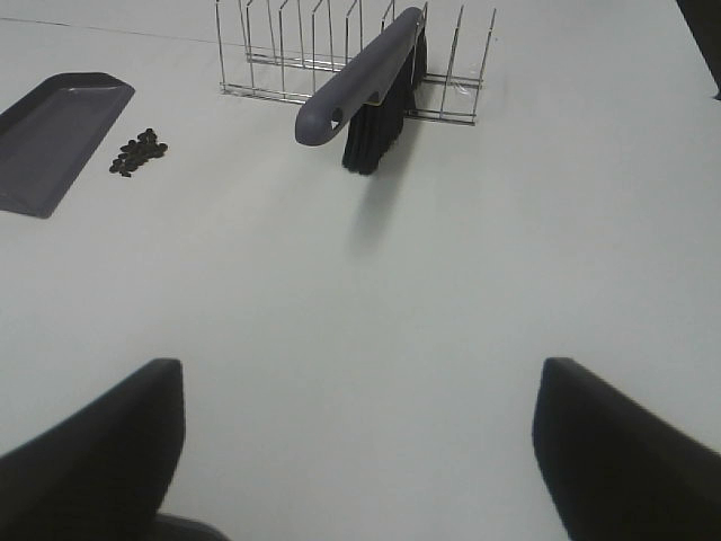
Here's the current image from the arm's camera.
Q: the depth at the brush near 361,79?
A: 46.2 cm
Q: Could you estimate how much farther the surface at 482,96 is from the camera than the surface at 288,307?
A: 22.2 cm
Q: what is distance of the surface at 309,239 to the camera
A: 50.4 cm
